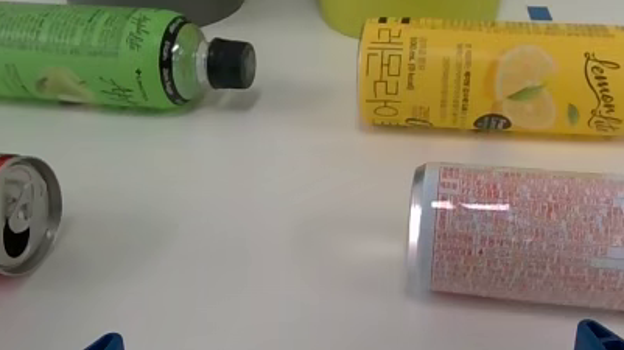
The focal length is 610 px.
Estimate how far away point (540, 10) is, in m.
0.56
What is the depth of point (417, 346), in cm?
23.6
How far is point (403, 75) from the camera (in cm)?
34.0
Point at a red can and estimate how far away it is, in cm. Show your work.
Pixel: (13, 213)
Edges: (21, 156), (21, 276)
Apparent size = 276 - 156 = 120 px
Physical size ≈ 5.3 cm
Depth = focal length · physical size / apparent size = 610 · 5.3 / 120 = 26.9 cm
